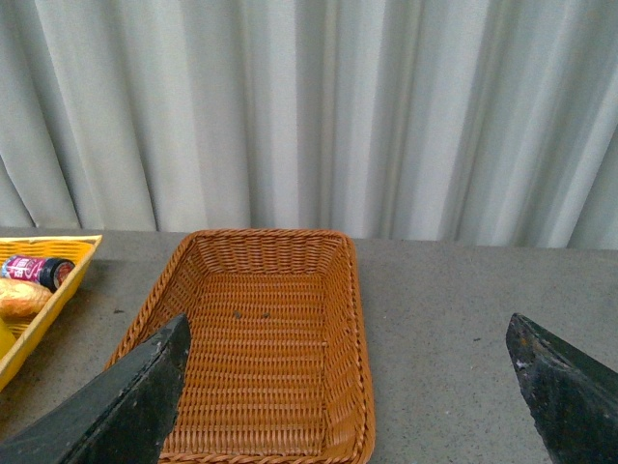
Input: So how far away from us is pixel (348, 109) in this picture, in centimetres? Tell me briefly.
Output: From where the picture was taken, pixel (348, 109) is about 61 centimetres away.
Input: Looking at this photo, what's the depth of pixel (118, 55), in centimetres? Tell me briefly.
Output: Pixel (118, 55) appears at a camera distance of 56 centimetres.
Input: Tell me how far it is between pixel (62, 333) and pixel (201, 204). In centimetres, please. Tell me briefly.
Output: Measured point to point, pixel (62, 333) and pixel (201, 204) are 29 centimetres apart.
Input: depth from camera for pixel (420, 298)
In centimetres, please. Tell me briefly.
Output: Measured from the camera, pixel (420, 298) is 55 centimetres away.
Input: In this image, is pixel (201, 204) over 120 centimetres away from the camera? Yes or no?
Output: No
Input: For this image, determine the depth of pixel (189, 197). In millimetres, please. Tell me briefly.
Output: From the viewpoint of this photo, pixel (189, 197) is 669 millimetres away.
